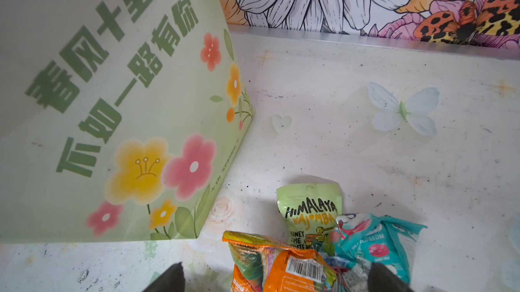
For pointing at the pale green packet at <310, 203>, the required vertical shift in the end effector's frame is down.
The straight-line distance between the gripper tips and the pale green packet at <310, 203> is 7 inches.
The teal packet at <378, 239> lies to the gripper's right.
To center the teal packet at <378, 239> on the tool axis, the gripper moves 4 inches right and 3 inches down.
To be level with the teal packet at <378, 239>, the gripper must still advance 3 inches.
